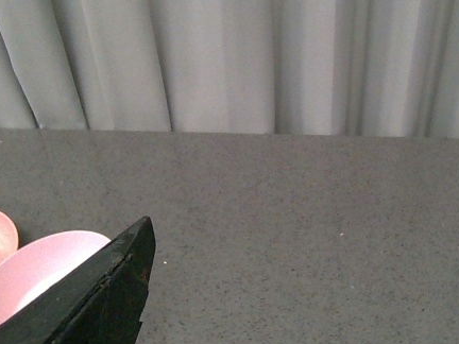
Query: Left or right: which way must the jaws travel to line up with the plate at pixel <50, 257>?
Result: The answer is left.
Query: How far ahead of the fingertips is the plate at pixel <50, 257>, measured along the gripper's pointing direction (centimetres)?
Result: Approx. 23.3 centimetres.
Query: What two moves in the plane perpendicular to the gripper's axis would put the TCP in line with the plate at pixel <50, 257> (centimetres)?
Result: Go 25.1 centimetres left and 25.8 centimetres down.
